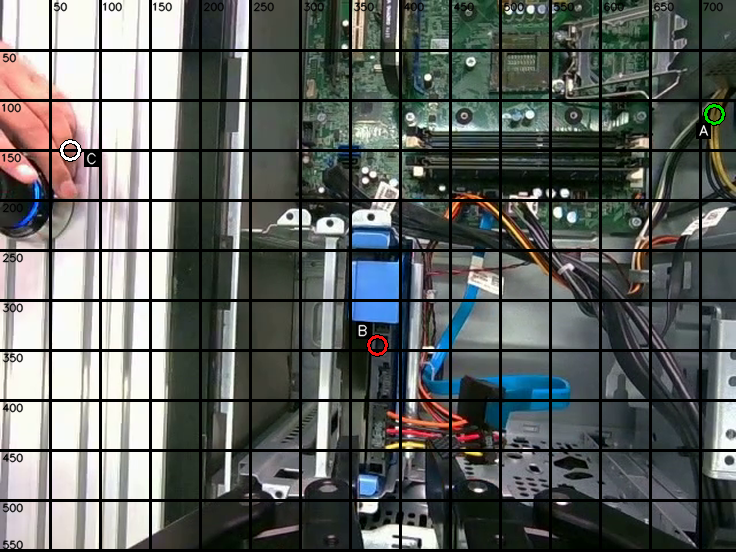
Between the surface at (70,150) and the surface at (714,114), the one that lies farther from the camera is the surface at (70,150).
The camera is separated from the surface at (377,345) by 20.3 centimetres.
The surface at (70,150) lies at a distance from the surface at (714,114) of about 48.2 centimetres.
